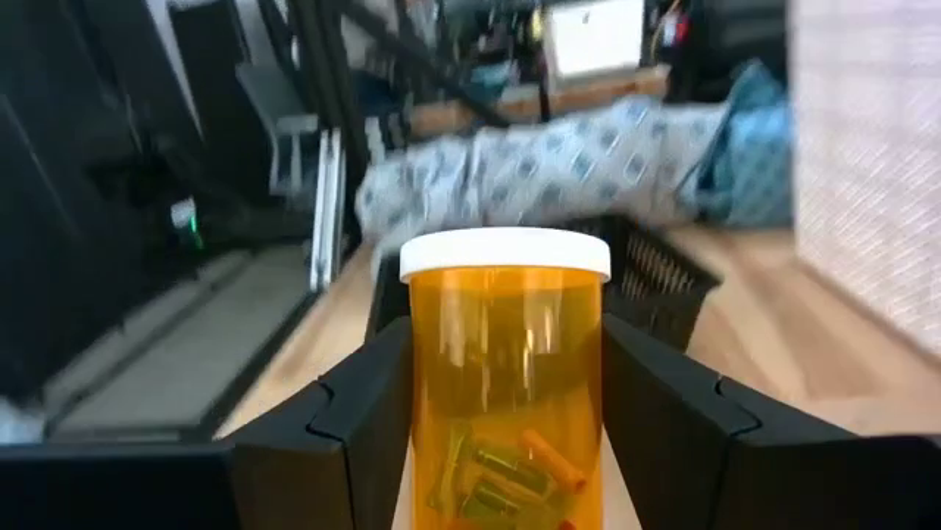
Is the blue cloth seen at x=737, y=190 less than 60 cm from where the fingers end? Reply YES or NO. YES
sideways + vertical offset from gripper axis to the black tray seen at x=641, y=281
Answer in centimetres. The gripper should go 8.9 cm to the right and 4.9 cm down.
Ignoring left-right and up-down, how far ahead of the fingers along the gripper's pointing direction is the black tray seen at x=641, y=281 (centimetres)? 15.5 cm more.
